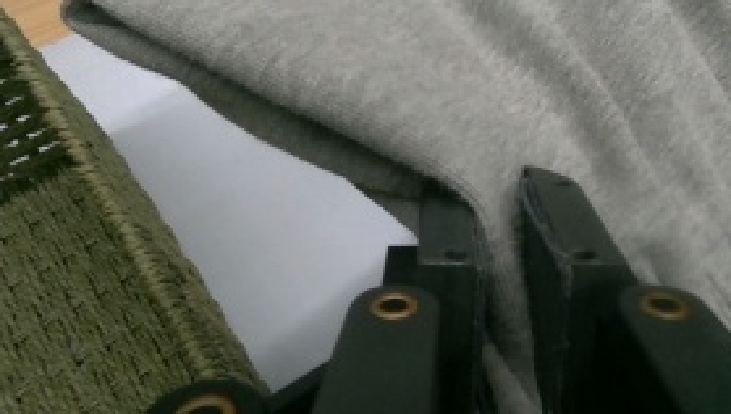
Nearer to camera: pixel 658,326, or pixel 313,192?
pixel 658,326
Estimate the distance from the camera to pixel 491,174. Measure in cm. Number only.
9.9
Range to pixel 48,281? Measure in cm. Number only.
31.3
Estimate the true distance between pixel 48,281 and pixel 658,326. Measure in cm. Number only.
31.8
